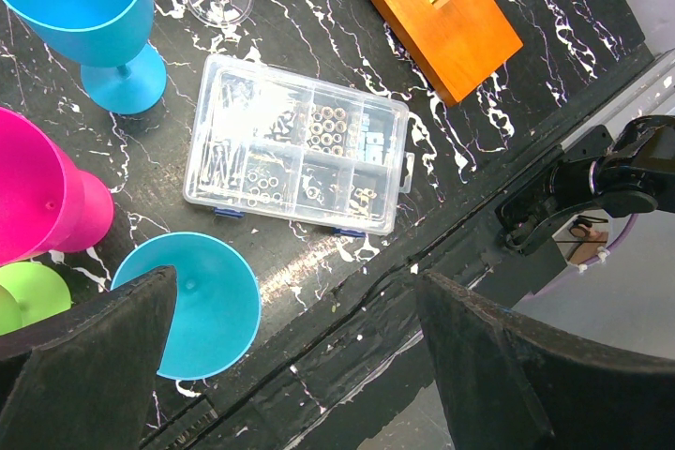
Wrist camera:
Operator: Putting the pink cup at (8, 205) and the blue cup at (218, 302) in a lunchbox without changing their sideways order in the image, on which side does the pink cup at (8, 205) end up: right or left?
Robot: left
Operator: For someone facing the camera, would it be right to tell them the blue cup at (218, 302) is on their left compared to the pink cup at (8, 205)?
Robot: yes
